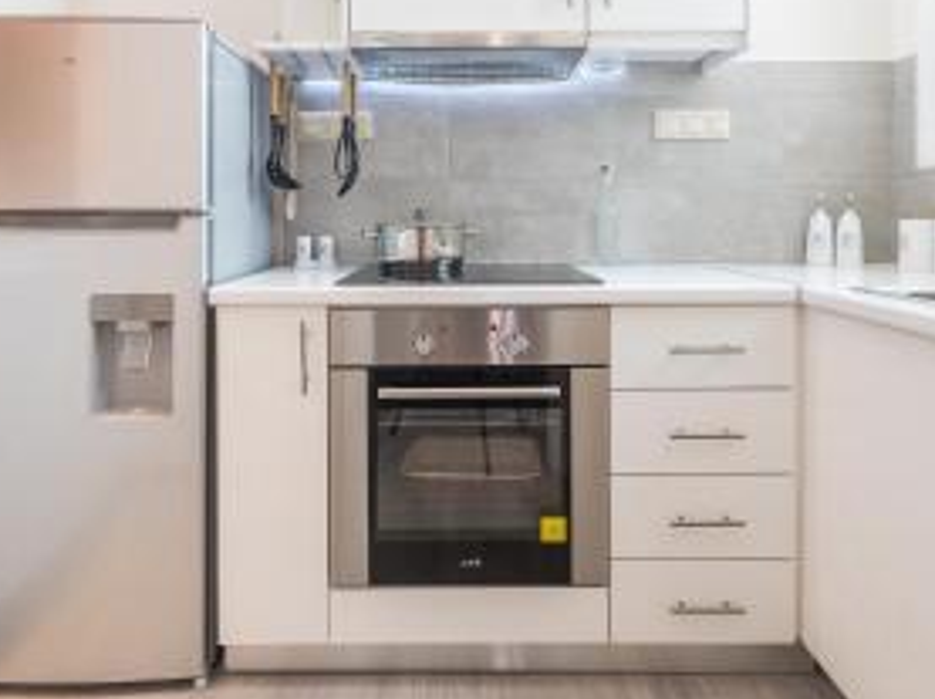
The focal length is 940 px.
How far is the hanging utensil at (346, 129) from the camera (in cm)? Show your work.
Endpoints: (347, 62), (347, 194)
Actual size ≈ 36.6 cm
Size in pixels = 194 − 62 = 132 px
Depth = focal length × actual size / size in pixels = 940 × 36.6 / 132 = 260.6 cm
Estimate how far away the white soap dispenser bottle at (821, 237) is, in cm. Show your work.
Endpoints: (819, 197), (819, 268)
Actual size ≈ 20.0 cm
Size in pixels = 268 − 197 = 71 px
Depth = focal length × actual size / size in pixels = 940 × 20.0 / 71 = 264.8 cm
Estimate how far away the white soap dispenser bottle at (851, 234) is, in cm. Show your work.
Endpoints: (851, 195), (850, 271)
Actual size ≈ 21.1 cm
Size in pixels = √((851 − 850)² + (271 − 195)²) = 76 px
Depth = focal length × actual size / size in pixels = 940 × 21.1 / 76 = 261.0 cm
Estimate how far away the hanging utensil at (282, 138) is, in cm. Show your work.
Endpoints: (272, 69), (284, 192)
Actual size ≈ 33.7 cm
Size in pixels = √((284 − 272)² + (192 − 69)²) = 124 px
Depth = focal length × actual size / size in pixels = 940 × 33.7 / 124 = 255.5 cm
